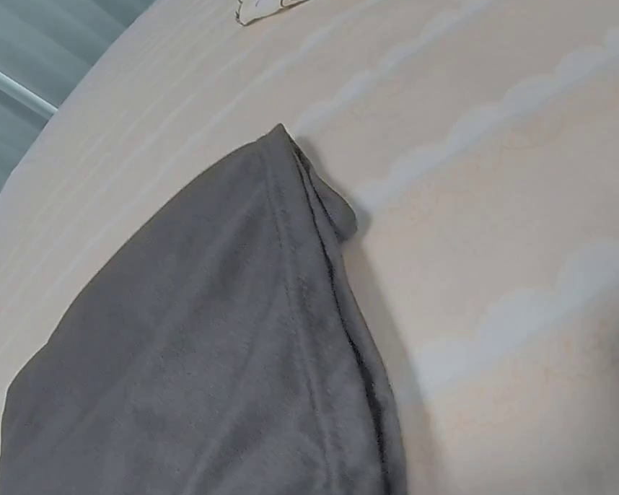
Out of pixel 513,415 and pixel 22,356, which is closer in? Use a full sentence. In the comparison between pixel 513,415 and pixel 22,356, the closer to the camera is pixel 513,415.
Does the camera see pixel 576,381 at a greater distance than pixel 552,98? No
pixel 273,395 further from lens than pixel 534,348 Yes
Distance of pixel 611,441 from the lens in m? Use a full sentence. The camera is separated from pixel 611,441 by 0.073 m.
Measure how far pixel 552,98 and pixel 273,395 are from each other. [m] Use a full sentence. Measured point to point, pixel 552,98 and pixel 273,395 are 0.160 m apart.
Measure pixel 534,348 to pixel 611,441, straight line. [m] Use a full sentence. The distance from pixel 534,348 to pixel 611,441 is 0.033 m.
